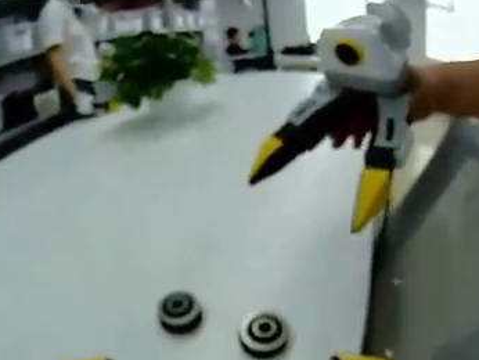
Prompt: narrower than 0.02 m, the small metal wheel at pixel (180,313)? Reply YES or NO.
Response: NO

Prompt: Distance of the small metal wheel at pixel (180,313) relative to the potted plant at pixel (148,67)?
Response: about 0.731 m

